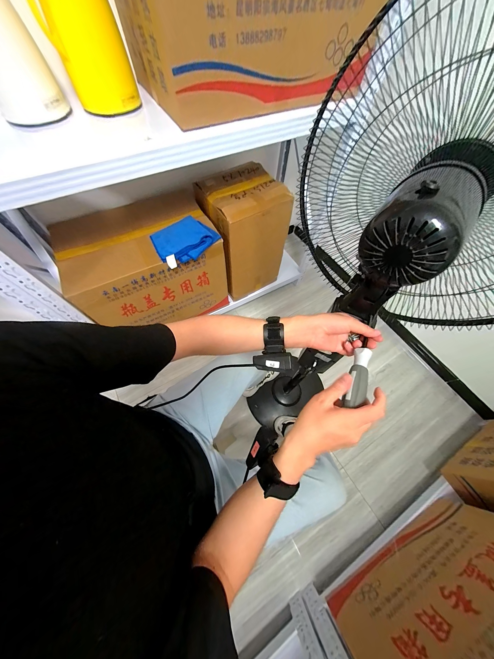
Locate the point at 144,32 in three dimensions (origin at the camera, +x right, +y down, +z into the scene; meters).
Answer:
(-0.219, -0.637, 0.453)

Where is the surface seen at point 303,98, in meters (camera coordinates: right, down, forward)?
(0.161, -0.655, 0.598)

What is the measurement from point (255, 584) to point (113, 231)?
62.91 inches

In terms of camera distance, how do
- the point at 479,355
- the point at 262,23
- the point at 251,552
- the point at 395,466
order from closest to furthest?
the point at 251,552 → the point at 262,23 → the point at 395,466 → the point at 479,355

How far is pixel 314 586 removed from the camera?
827 millimetres

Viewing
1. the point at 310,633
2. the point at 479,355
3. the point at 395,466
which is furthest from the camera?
the point at 479,355

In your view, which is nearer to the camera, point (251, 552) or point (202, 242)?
point (251, 552)

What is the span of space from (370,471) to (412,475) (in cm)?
20.6

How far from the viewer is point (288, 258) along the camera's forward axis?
1.410 meters

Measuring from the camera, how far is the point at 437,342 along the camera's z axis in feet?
4.226

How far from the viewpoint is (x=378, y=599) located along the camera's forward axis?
24.39 inches

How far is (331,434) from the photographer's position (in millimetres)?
290

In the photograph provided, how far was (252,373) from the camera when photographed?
0.633 m

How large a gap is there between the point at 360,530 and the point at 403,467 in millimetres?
359

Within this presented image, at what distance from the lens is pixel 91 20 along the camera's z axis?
0.574 metres

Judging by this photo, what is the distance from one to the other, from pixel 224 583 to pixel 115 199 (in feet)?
3.976

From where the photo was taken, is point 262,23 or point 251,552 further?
point 262,23

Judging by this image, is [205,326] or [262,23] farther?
[262,23]

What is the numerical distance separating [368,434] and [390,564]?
45.5 cm

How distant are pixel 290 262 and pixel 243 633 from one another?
5.595 feet

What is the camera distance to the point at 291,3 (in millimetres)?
439

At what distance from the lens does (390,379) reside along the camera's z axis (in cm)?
123.0

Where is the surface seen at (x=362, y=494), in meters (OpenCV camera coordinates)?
(0.530, 0.755, 0.965)
